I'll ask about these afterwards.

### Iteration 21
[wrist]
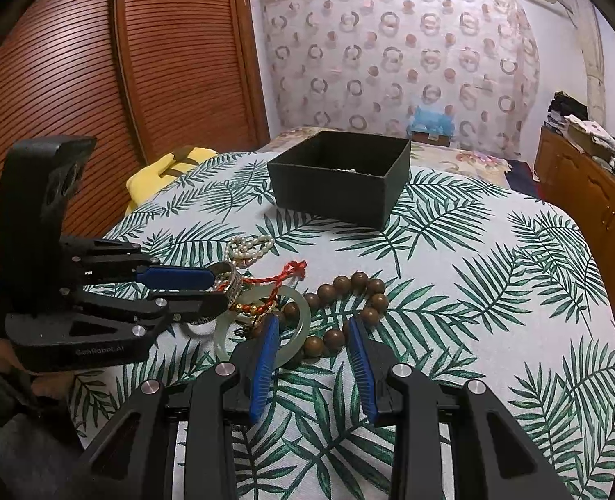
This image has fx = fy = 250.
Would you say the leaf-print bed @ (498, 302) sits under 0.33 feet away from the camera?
No.

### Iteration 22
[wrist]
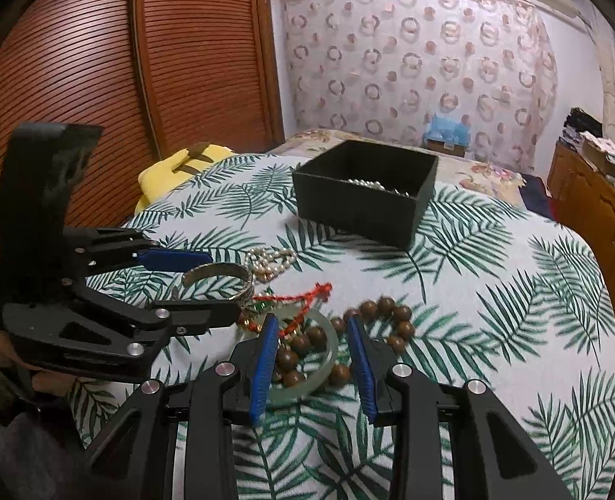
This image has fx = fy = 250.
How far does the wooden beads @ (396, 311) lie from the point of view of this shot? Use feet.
It's about 0.5 feet away.
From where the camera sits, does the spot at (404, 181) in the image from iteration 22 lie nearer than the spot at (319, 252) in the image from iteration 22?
No.
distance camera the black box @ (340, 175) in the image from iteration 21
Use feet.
The depth is 0.7 feet.
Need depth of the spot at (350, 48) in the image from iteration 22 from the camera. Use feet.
Looks like 5.1 feet.
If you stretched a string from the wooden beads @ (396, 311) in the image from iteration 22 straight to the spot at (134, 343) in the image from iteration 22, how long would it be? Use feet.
They're about 0.5 feet apart.
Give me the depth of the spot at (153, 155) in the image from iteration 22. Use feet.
2.7 feet from the camera.
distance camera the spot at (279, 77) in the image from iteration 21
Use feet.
I'd say 6.4 feet.
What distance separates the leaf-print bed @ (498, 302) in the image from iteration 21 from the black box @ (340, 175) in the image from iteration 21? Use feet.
My estimate is 0.6 feet.
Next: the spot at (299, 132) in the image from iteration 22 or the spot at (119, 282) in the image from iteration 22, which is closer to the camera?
The spot at (119, 282) in the image from iteration 22 is nearer.
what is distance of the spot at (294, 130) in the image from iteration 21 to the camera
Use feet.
The camera is 4.8 feet from the spot at (294, 130) in the image from iteration 21.
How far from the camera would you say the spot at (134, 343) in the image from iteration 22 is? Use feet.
Close to 0.3 feet.
